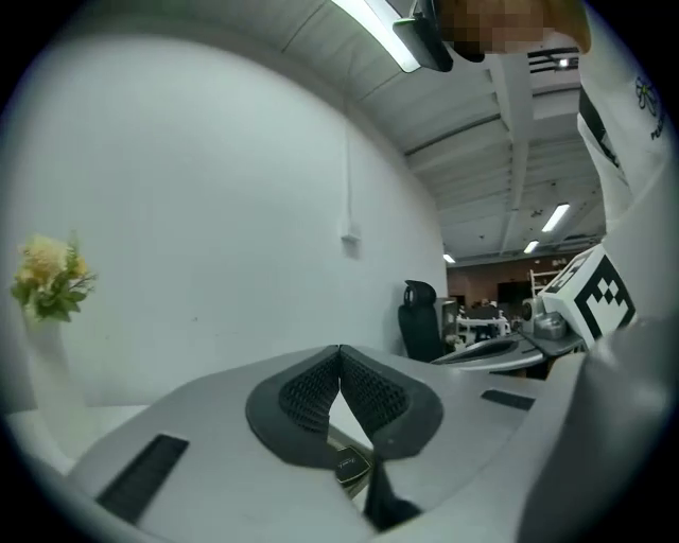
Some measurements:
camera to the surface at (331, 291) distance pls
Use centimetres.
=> 60.9 cm
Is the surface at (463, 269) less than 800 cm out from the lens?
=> yes
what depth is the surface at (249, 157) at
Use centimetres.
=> 43.4 cm
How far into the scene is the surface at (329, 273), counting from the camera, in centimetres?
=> 61.3 cm
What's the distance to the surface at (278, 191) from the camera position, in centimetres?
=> 50.2 cm
